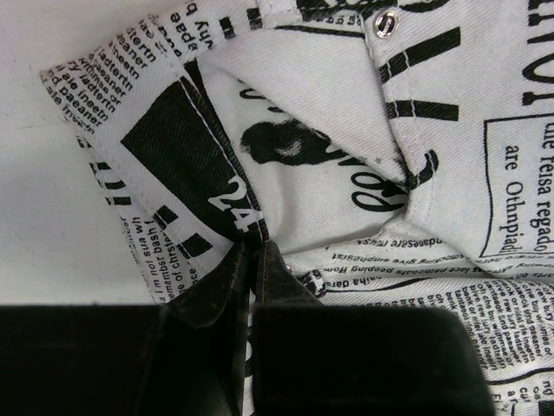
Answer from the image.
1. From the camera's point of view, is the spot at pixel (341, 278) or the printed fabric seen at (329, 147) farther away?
The spot at pixel (341, 278)
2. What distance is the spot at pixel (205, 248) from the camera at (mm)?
153 mm
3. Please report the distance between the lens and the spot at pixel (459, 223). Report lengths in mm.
139 mm
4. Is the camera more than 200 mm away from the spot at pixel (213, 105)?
No
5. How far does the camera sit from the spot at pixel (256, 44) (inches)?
4.5 in
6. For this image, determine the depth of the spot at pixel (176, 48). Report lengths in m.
0.113 m
